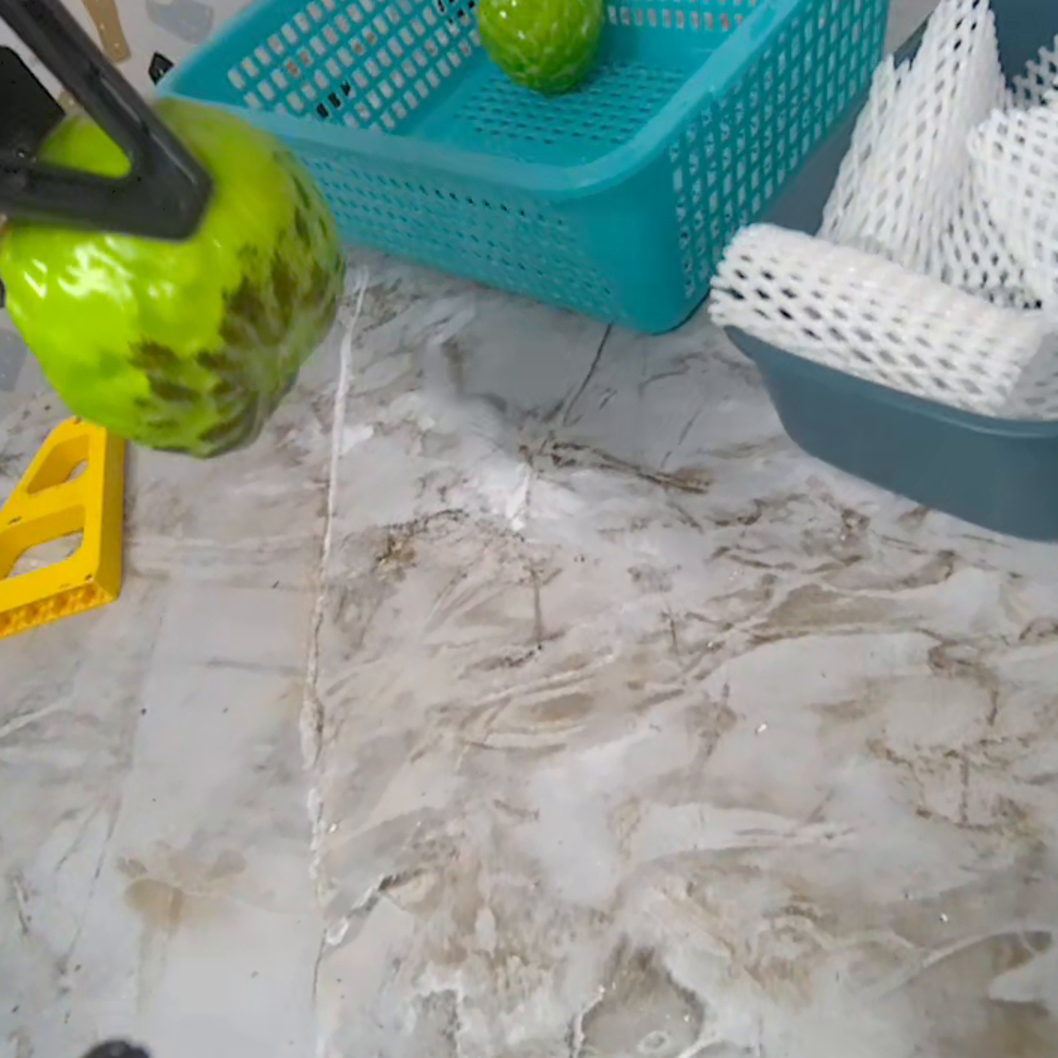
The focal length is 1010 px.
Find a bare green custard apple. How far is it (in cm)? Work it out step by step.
Pixel: (170, 310)
Edge pixels: (55, 390), (315, 184)
Span in the image = sqrt((315 - 55)^2 + (390 - 184)^2) = 332 px
Real span ≈ 7.1 cm
Distance from the camera = focal length * real span / span in the image = 1010 * 7.1 / 332 = 21.6 cm
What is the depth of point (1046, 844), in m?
0.273
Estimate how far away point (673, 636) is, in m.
0.353
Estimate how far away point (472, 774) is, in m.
0.346
